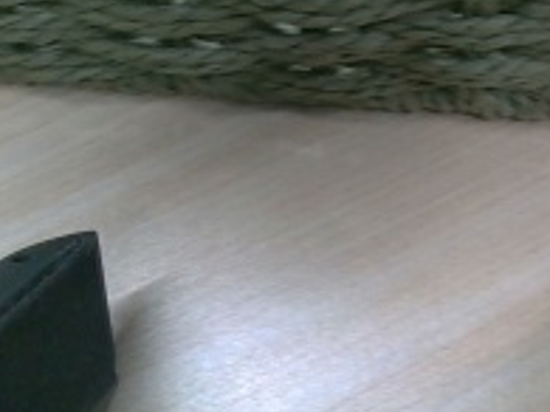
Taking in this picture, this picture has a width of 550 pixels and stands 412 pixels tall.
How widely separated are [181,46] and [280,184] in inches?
1.19

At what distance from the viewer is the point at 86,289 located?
81 millimetres

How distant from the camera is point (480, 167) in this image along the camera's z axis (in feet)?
0.370

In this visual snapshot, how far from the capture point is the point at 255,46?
10.7cm

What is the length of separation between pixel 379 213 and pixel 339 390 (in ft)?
0.107

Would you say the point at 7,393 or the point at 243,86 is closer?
the point at 7,393

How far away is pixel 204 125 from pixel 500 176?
5.8 centimetres

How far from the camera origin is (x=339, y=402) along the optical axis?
0.315ft

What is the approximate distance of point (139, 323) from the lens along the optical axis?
105 millimetres

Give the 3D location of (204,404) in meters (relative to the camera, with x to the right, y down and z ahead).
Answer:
(-0.011, 0.031, 0.098)

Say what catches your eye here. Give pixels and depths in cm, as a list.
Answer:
- basket wall (382, 4): 9.4 cm

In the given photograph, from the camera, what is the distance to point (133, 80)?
0.402 feet

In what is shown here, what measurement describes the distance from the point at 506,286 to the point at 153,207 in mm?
65

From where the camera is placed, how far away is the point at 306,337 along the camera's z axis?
101 mm

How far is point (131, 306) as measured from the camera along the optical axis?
10.7 centimetres

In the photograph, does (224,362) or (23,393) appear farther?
(224,362)

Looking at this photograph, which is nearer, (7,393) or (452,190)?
(7,393)

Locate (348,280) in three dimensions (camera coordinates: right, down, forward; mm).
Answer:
(13, 13, 105)
